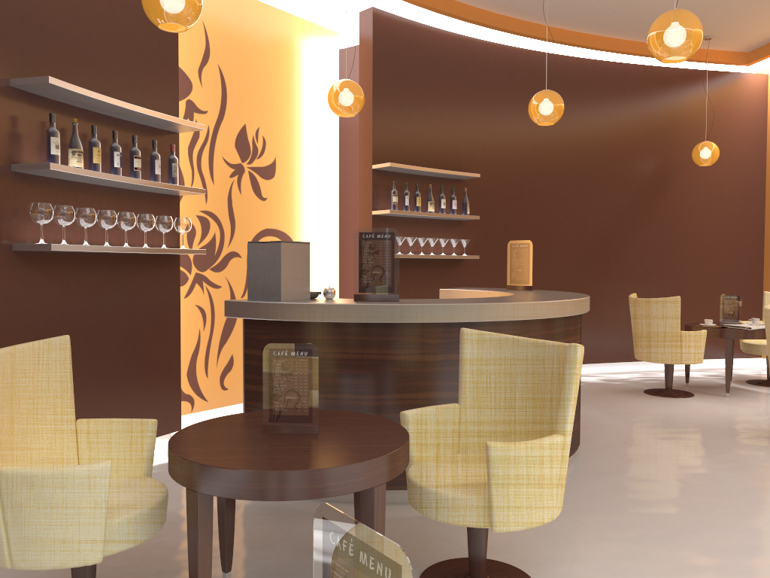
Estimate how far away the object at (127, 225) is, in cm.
420.0
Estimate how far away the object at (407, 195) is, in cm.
664.6
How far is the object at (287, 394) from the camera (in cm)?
247.7
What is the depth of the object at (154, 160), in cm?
441.9
